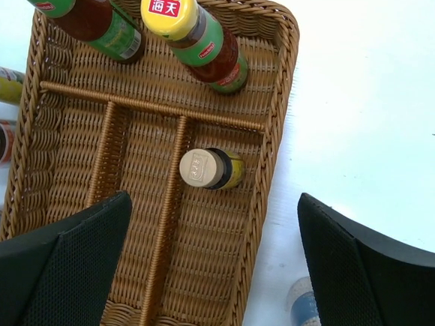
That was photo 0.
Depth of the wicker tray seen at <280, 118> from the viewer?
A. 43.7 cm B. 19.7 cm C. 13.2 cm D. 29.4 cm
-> D
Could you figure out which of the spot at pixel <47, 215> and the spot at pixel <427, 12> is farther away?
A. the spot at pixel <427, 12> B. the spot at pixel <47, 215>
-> B
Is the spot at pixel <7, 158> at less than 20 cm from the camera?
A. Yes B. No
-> B
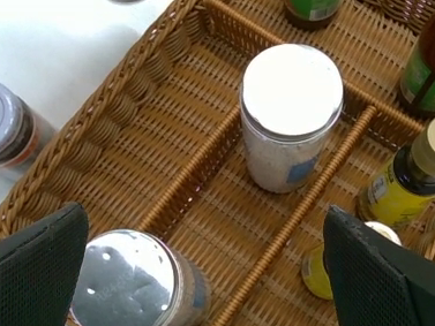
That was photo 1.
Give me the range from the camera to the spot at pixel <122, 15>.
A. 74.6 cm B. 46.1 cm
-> B
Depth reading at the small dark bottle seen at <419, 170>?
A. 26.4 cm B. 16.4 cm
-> A
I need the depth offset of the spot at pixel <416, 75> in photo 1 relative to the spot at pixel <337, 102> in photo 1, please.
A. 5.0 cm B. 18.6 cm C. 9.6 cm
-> C
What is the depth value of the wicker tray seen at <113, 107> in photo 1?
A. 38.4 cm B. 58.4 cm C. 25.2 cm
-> A
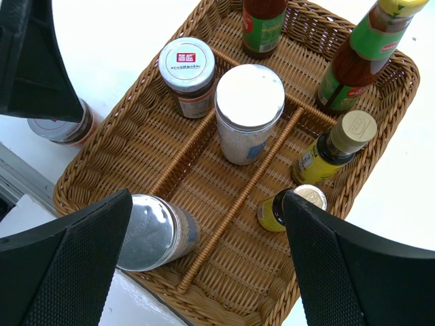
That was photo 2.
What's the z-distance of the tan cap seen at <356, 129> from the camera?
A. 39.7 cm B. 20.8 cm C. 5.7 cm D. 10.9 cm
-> B
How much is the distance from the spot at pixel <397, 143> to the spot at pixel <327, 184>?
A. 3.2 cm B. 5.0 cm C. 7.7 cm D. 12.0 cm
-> D
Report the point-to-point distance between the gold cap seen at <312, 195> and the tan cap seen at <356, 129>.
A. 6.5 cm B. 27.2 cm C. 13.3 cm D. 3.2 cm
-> A
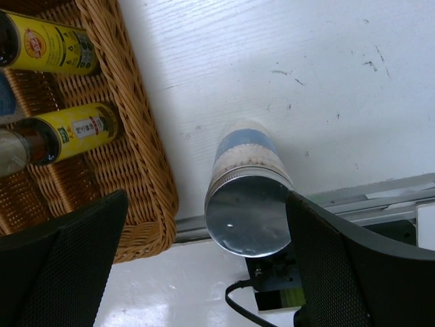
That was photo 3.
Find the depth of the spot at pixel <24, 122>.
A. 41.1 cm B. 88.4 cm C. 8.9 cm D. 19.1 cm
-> D
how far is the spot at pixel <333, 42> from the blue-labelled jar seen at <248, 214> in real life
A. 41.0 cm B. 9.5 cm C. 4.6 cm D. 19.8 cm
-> D
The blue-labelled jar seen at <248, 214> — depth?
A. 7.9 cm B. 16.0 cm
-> B
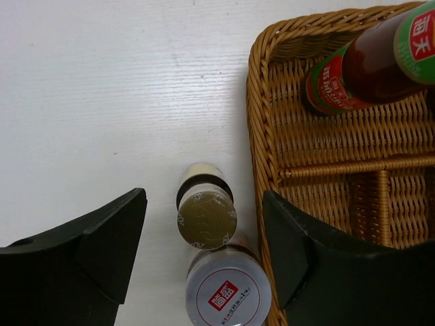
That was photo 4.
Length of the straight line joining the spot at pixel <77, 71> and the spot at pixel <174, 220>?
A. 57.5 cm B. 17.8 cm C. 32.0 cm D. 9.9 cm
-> B
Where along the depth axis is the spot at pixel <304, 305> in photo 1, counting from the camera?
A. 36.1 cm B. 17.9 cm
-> A
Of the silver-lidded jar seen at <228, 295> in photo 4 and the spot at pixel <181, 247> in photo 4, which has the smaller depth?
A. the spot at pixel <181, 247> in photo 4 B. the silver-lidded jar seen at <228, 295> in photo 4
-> B
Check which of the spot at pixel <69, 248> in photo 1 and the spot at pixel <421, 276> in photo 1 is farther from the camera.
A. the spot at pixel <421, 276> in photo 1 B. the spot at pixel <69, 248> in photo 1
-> B
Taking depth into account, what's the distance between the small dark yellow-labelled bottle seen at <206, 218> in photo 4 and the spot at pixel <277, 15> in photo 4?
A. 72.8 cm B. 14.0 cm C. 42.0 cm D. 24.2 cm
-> D
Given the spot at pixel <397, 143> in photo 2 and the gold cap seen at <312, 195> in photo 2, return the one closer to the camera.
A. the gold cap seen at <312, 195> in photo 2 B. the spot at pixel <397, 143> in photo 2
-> A
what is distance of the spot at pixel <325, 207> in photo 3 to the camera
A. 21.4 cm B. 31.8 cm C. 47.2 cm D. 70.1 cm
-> B
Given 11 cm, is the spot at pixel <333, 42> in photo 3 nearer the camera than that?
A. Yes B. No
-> B
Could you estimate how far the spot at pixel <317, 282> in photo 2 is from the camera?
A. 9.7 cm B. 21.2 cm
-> A
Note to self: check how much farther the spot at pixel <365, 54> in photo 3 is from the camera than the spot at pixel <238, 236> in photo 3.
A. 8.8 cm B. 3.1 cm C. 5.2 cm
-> A
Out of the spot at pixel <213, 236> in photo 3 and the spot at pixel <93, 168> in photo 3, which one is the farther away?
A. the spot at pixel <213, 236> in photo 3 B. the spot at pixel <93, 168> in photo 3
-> B
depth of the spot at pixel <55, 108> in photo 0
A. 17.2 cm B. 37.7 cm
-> B
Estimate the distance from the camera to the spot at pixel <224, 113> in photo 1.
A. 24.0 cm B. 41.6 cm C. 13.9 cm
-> B
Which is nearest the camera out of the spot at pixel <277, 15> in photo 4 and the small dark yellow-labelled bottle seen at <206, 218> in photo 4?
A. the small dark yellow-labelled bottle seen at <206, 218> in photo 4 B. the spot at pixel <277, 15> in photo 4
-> A
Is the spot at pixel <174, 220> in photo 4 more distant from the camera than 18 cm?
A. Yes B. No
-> A
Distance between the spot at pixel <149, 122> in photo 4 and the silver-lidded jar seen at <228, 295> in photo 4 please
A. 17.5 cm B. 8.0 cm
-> A
